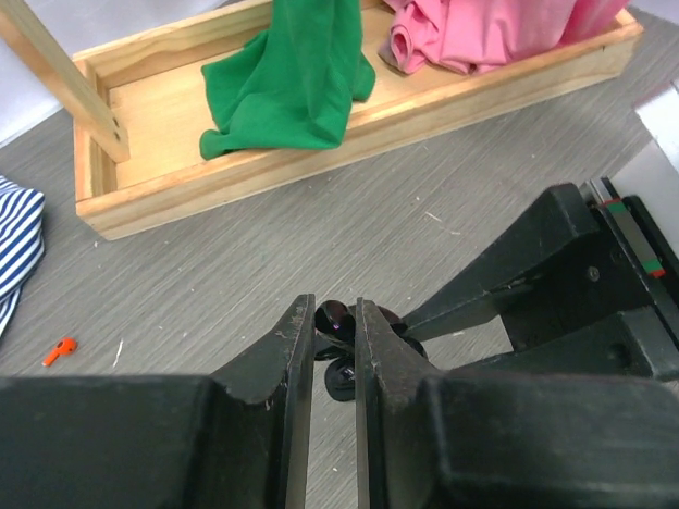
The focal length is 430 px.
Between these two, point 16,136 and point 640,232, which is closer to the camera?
point 640,232

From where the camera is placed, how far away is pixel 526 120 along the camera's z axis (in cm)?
44.1

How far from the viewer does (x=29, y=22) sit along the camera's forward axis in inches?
13.35

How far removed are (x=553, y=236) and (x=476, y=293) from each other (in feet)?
0.13

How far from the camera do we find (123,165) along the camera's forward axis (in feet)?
1.52

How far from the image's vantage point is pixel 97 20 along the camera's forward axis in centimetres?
52.5

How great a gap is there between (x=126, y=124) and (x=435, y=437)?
544 millimetres

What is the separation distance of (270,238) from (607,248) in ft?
1.01

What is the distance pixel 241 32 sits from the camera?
51.2 cm

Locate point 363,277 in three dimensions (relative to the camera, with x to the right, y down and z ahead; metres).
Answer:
(0.022, 0.021, 0.381)

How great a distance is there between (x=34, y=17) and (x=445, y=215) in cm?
39.0

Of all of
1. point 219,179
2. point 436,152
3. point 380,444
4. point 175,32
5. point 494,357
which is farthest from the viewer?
point 175,32

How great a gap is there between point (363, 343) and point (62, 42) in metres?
0.60

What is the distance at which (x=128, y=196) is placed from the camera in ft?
1.26

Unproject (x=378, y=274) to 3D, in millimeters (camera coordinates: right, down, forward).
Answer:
(34, 18, 381)

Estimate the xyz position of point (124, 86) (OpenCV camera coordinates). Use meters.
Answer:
(-0.265, -0.207, 0.521)

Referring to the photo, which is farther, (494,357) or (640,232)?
(494,357)

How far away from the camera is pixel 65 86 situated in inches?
14.76

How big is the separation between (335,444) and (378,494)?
0.882 ft

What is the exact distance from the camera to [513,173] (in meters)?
0.41

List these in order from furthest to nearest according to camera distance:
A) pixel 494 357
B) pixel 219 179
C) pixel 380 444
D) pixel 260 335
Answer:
pixel 219 179 → pixel 260 335 → pixel 494 357 → pixel 380 444

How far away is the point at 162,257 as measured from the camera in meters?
0.41

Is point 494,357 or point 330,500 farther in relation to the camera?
point 330,500
